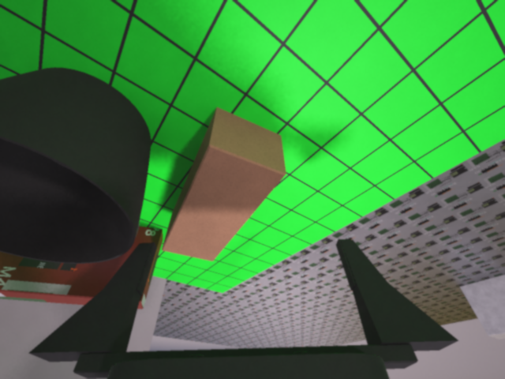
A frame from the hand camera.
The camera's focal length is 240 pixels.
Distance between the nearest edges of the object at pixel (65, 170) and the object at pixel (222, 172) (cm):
2
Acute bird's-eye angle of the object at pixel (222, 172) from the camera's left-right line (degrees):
63
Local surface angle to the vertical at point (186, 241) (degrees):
90
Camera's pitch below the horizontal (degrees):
42
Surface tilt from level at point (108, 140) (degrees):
81
